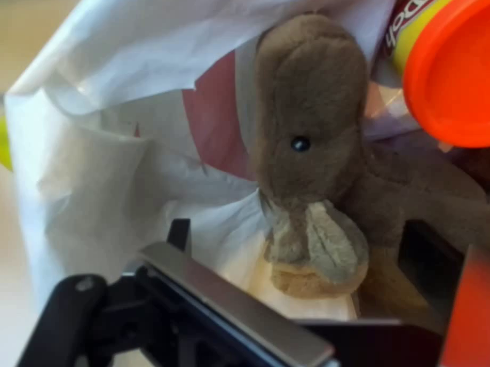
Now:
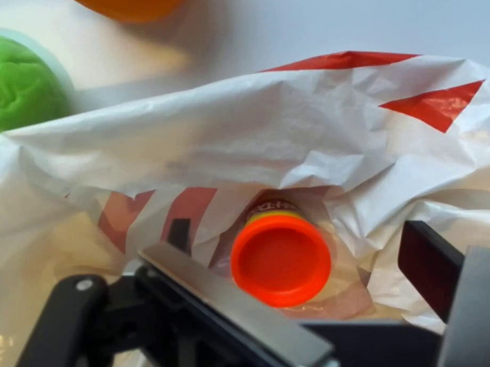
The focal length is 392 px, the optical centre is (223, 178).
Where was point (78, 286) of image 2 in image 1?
on the gripper
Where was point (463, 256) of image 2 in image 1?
on the gripper
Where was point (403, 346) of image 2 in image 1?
on the gripper
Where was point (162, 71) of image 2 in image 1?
out of view
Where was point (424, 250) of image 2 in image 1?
on the gripper
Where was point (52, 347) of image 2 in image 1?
on the gripper
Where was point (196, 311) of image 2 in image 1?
on the gripper
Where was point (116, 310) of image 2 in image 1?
on the gripper
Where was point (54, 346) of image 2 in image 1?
on the gripper
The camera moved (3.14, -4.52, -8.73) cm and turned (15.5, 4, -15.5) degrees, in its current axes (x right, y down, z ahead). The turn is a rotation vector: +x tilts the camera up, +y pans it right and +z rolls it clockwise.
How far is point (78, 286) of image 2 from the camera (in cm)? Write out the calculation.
In image 1: it moves with the camera, so can't triangulate
Estimated depth ≈ 9.9 cm
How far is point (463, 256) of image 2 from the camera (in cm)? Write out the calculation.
In image 1: it moves with the camera, so can't triangulate
Estimated depth ≈ 13.0 cm
